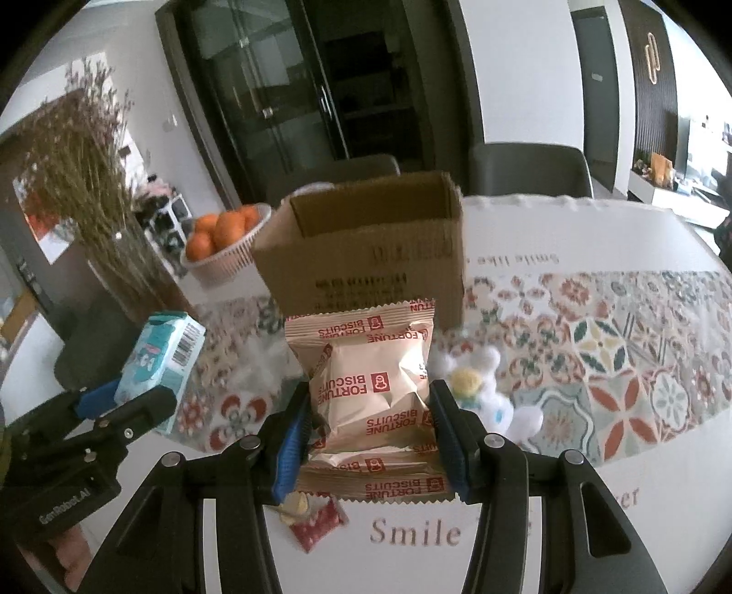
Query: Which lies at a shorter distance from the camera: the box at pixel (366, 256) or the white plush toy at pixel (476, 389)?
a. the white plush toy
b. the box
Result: a
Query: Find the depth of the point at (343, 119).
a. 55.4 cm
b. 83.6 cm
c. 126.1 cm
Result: c
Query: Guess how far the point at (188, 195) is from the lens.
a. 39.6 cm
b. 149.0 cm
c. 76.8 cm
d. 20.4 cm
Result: b
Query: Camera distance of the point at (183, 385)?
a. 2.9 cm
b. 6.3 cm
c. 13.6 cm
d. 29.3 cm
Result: c
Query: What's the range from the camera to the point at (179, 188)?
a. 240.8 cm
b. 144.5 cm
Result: b
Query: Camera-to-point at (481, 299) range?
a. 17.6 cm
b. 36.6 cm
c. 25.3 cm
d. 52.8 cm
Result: b
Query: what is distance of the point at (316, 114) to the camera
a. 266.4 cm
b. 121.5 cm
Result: b
